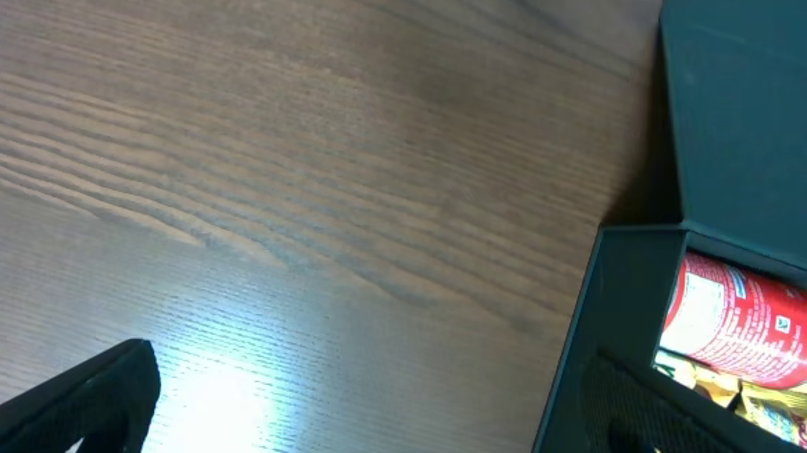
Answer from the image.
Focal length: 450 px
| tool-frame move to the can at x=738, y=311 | 21.4 centimeters right, 9.5 centimeters down, 13.3 centimeters forward |
